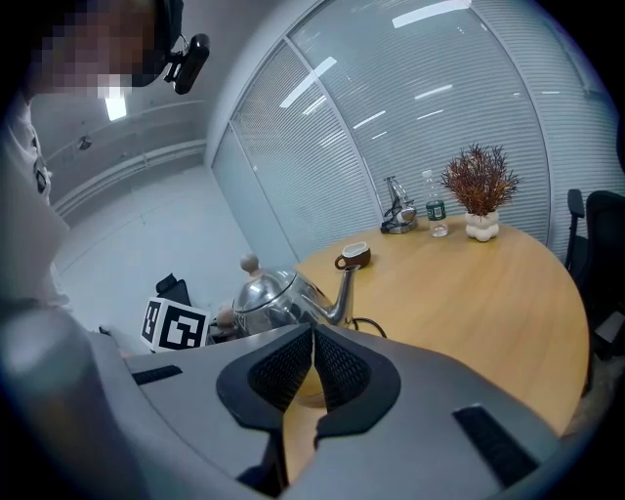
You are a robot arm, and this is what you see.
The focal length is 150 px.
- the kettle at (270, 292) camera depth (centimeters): 15.0
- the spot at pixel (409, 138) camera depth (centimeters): 58.2
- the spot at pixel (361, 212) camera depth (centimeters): 98.0
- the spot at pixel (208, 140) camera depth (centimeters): 165.9
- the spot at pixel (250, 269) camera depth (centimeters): 16.9
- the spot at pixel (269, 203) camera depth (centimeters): 154.7
